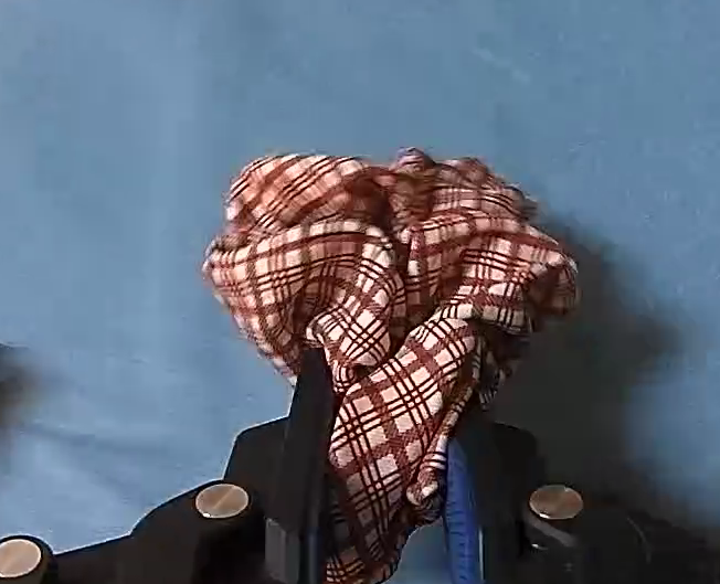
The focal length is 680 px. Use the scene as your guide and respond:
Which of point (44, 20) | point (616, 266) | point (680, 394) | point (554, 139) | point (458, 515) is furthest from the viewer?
point (44, 20)

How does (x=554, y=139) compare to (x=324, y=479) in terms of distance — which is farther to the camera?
(x=554, y=139)

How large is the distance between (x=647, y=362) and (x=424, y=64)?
125 mm

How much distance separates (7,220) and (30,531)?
0.121 m

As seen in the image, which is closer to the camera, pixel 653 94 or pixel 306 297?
pixel 306 297

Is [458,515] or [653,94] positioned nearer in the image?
[458,515]

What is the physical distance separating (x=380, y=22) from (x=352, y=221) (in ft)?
0.477

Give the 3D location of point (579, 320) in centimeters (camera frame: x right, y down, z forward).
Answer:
(5.4, 0.8, 16.2)

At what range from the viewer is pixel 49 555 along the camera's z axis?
7.1 centimetres

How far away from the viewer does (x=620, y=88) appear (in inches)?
7.69

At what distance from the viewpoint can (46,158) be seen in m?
0.242

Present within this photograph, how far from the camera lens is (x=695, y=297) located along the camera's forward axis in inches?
6.19

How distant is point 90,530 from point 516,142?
0.163 m

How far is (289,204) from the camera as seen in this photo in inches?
4.98

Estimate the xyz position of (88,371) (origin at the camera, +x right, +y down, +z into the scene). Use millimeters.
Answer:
(-80, 25, 188)

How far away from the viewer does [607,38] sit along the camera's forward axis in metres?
0.207

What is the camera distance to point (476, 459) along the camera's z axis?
93 millimetres

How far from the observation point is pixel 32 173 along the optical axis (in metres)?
0.241

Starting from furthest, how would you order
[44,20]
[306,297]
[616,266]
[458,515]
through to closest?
[44,20]
[616,266]
[306,297]
[458,515]

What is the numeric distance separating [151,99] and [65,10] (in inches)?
4.52

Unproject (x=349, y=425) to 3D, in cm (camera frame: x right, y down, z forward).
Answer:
(-0.2, 2.1, 10.4)

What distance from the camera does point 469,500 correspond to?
87mm
